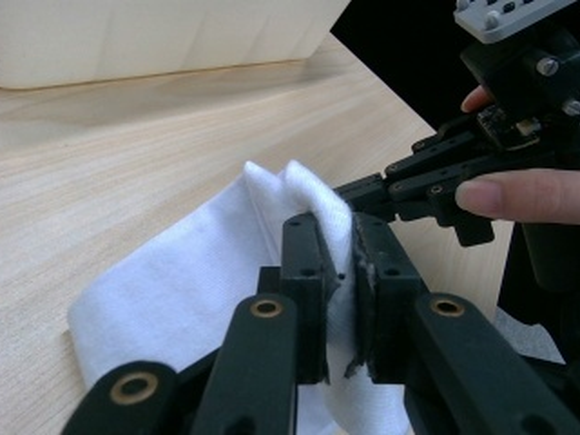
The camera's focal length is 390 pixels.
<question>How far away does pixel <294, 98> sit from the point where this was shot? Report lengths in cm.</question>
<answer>31.0 centimetres</answer>
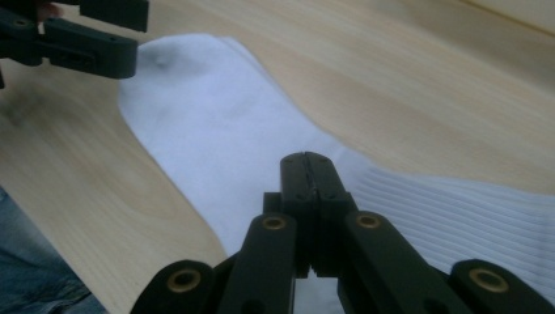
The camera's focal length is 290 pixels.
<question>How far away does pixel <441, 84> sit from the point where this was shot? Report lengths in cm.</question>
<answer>16.1 centimetres</answer>
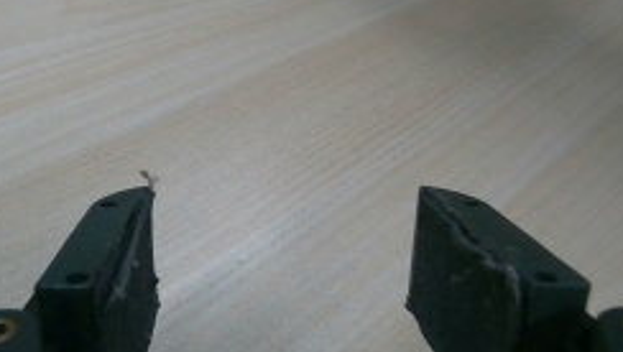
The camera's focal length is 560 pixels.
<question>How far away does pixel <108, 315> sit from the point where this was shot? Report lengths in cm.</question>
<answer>6.8 centimetres</answer>
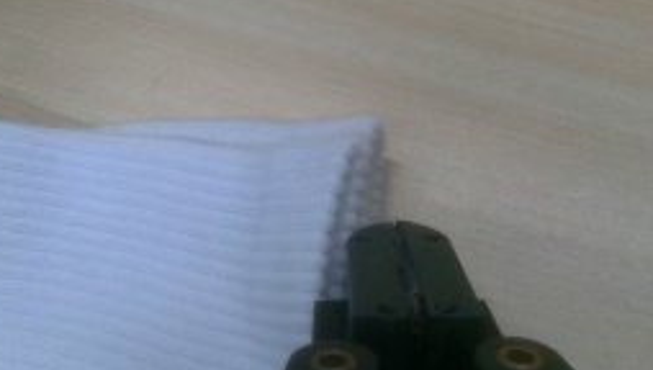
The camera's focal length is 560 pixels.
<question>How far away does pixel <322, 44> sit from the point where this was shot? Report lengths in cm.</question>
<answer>13.3 centimetres</answer>
